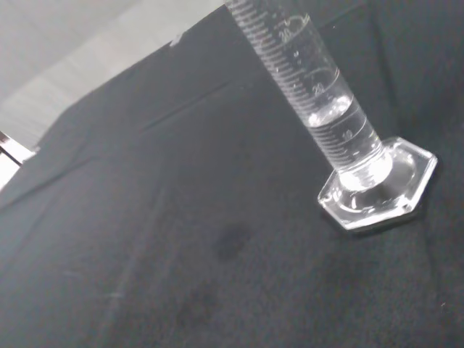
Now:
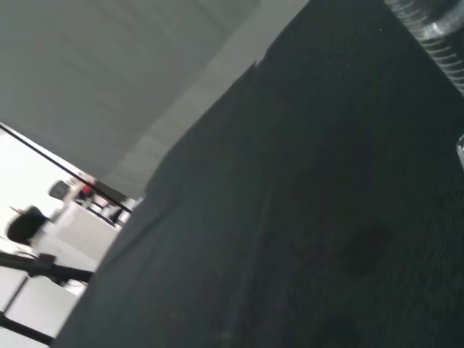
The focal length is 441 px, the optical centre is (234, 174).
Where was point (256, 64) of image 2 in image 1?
[171, 44]
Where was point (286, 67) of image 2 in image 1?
[197, 61]
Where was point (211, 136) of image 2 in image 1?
[116, 107]
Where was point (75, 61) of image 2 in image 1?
out of view
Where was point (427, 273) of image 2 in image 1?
[268, 264]
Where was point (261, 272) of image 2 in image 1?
[151, 246]
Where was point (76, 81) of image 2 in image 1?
out of view
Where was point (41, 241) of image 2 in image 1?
out of view
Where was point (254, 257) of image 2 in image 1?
[147, 233]
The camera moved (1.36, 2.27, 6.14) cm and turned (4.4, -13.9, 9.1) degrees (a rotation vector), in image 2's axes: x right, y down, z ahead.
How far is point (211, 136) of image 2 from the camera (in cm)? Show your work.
Same point in image 1: (116, 107)
Lens distortion: small
Corrected for the turn = (116, 107) rotated by (-4.4, 13.9, -9.1) degrees = (220, 153)
Disparity in y = 153 - 136 = 17 px
Pixels from centre = 153 - 174 = -21 px
Depth = (focal length × move down - pixels from centre × move ahead) / disparity = (441 × 2.27 - (-21) × 6.14) / 17 = (1001.07 - (-128.94)) / 17 = 1130.01 / 17 = 66.5 cm
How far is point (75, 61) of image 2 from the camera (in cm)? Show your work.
Same point in image 1: out of view, so can't triangulate
Depth ≈ 184.5 cm
